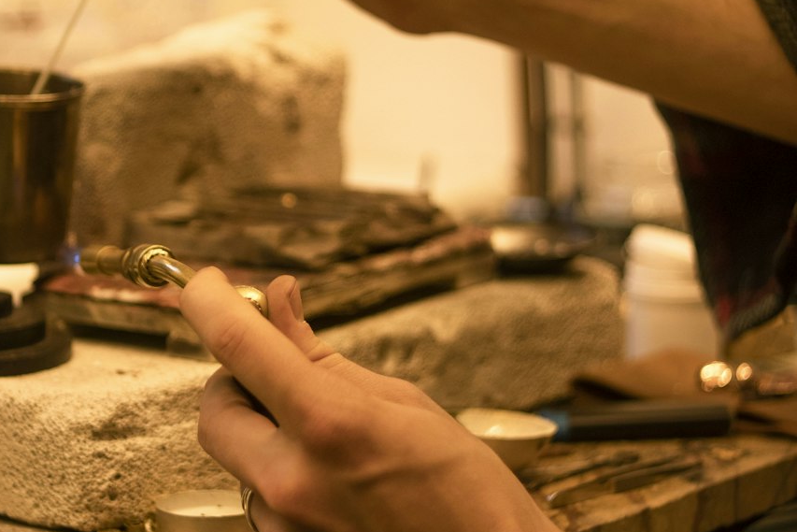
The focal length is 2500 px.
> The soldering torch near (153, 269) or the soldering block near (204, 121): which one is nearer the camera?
the soldering torch
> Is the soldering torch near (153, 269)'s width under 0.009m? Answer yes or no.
no
